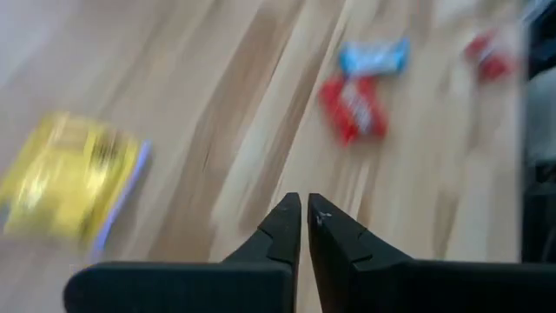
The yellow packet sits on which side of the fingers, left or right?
Left.

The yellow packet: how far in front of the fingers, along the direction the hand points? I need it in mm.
Approximately 82 millimeters.

